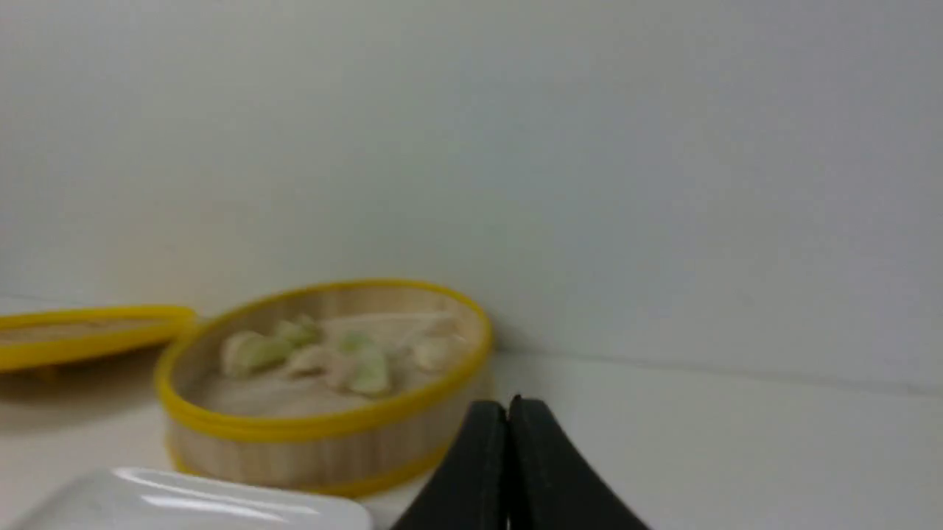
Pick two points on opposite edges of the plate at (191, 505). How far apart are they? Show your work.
True size ≈ 20.2 cm
Edges: (46, 498), (340, 498)
Size in the image = 340 - 46 = 294 px
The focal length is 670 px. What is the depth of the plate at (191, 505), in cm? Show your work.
Depth = focal length * true size / size in the image = 670 * 20.2 / 294 = 46.0 cm
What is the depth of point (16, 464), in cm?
52.0
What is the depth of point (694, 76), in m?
0.531
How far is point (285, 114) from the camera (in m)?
0.659
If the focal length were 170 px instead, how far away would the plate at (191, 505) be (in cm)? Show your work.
Depth = focal length * true size / size in the image = 170 * 20.2 / 294 = 11.7 cm
